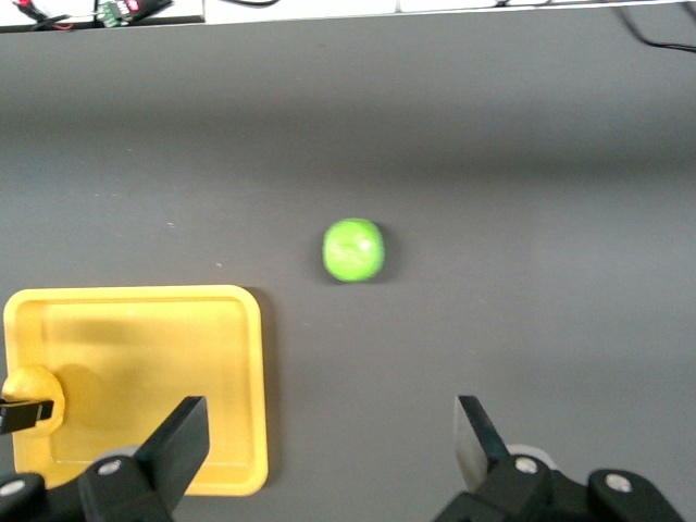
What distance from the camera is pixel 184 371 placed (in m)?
0.54

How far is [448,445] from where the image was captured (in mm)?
527

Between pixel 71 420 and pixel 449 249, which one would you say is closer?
pixel 449 249

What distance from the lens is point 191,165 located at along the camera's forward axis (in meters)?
0.53

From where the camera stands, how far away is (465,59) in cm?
49.4

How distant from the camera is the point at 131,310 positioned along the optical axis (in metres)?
0.54

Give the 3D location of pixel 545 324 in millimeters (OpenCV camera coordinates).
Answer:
(236, 75, 509)

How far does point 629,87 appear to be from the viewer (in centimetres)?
48.4

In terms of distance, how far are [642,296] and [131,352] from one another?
64.3 centimetres

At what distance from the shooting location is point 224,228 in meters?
0.53

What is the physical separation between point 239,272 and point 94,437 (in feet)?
0.99

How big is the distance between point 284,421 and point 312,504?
116 millimetres

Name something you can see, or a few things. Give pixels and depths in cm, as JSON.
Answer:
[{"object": "tray", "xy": [245, 393], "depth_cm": 53.9}, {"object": "apple", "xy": [353, 250], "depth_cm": 44.9}, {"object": "potato", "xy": [32, 395], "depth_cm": 50.4}]

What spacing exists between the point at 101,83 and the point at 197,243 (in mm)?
236

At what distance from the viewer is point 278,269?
0.53m

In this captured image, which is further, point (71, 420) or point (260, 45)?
point (71, 420)

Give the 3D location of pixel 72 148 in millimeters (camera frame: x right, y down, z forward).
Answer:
(-357, -146, 534)
